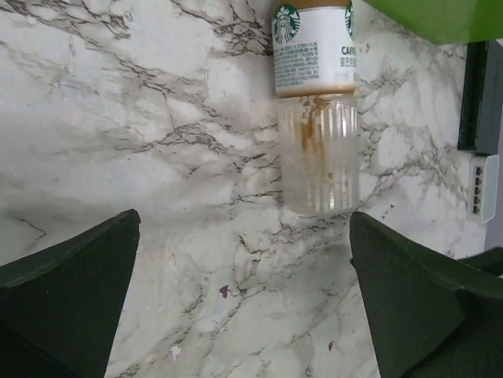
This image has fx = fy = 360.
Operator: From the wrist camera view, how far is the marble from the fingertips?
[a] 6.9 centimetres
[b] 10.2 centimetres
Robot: b
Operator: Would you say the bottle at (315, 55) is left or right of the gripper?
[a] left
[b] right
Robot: b
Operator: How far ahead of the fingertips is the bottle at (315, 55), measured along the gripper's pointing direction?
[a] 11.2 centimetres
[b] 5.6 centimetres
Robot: a
